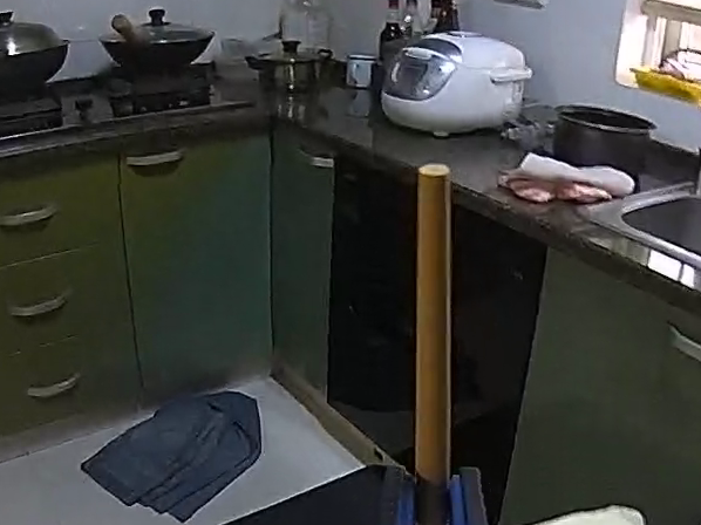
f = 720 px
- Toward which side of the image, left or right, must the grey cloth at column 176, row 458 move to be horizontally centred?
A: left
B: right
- B
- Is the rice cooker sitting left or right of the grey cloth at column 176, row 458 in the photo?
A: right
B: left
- A
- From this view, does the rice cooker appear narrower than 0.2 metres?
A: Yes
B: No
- B
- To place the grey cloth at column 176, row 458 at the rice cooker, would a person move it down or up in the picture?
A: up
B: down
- A
